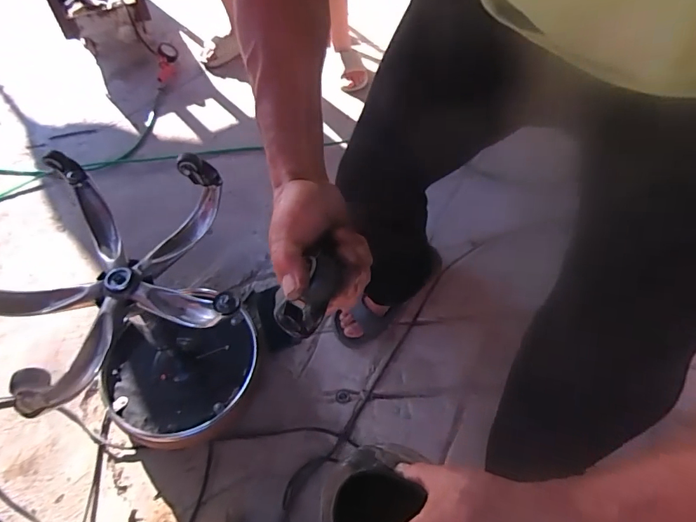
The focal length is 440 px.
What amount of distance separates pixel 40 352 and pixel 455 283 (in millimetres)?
1008

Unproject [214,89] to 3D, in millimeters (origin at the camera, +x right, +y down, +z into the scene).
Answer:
(-490, -628, 1557)

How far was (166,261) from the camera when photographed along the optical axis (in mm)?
698

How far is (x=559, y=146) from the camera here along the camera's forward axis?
97.1 centimetres

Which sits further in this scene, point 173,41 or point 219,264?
point 173,41

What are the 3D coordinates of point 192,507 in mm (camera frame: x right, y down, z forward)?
(-296, 469, 811)

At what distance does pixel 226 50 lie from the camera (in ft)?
5.341

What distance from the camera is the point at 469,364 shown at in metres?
0.935

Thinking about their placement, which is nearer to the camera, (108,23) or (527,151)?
(527,151)

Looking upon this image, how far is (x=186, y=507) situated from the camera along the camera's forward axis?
31.92 inches

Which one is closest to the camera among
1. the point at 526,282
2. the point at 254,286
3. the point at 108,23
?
the point at 526,282

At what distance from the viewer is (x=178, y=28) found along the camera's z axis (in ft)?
5.515

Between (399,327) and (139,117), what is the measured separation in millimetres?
1204

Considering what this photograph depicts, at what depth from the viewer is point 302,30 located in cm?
37.9

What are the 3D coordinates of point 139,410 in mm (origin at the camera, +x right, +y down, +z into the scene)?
(-418, 300, 841)

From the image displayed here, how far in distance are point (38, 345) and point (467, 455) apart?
1018mm

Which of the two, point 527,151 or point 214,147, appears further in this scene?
point 214,147

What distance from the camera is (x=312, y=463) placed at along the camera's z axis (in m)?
0.835

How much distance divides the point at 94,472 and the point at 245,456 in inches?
12.44

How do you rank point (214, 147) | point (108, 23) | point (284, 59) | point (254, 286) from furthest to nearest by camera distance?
point (108, 23) > point (214, 147) > point (254, 286) > point (284, 59)

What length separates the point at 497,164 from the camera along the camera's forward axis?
1.031m

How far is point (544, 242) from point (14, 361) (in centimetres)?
127.7

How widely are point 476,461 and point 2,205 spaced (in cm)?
150.7
